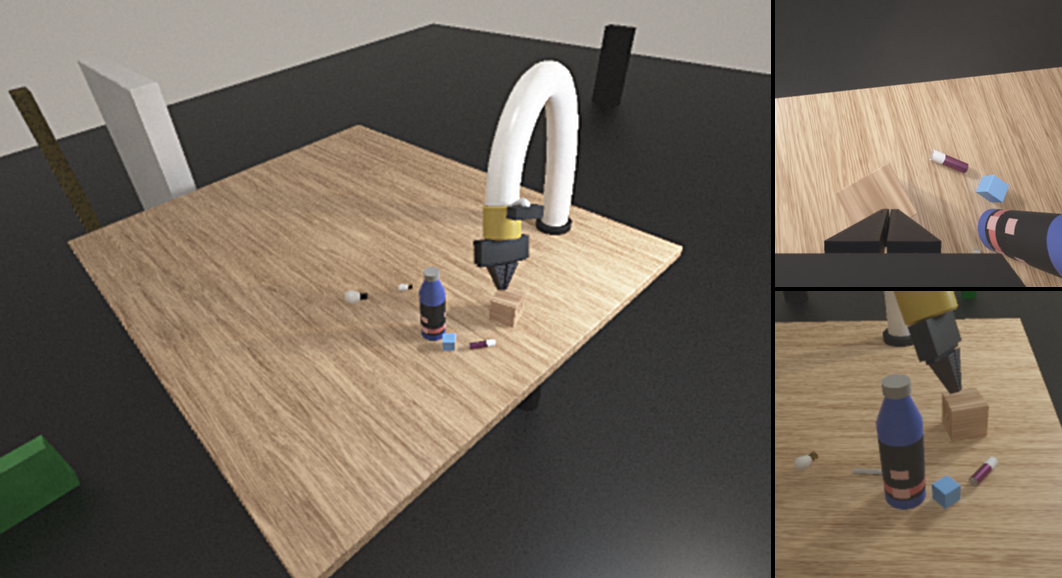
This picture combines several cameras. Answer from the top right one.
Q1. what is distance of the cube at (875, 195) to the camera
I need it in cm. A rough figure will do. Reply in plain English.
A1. In camera coordinates, the cube at (875, 195) has a depth of 17 cm.

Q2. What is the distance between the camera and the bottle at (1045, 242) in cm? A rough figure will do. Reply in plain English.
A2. The camera is separated from the bottle at (1045, 242) by 16 cm.

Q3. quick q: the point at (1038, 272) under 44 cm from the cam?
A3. Yes.

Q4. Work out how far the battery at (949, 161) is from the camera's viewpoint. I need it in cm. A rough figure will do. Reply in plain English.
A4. Seen from the camera, the battery at (949, 161) lies at a depth of 25 cm.

